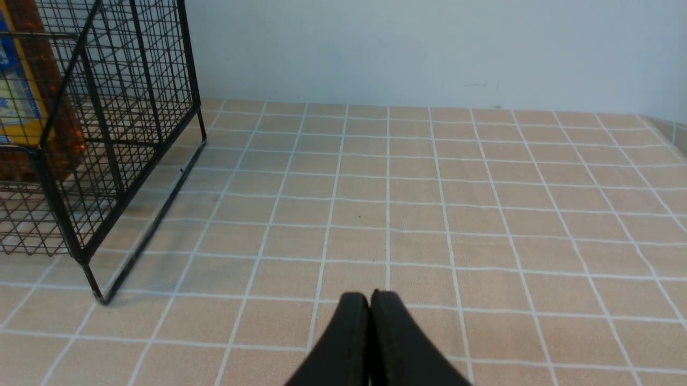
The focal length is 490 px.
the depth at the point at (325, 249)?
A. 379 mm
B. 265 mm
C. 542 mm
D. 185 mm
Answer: A. 379 mm
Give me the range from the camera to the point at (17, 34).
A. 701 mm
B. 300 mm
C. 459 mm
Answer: B. 300 mm
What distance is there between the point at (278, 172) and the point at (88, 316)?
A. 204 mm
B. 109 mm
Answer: A. 204 mm
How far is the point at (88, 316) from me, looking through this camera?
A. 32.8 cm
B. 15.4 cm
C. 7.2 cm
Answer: A. 32.8 cm
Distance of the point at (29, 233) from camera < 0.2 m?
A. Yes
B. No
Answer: B. No
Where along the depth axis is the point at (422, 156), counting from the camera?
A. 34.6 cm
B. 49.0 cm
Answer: B. 49.0 cm
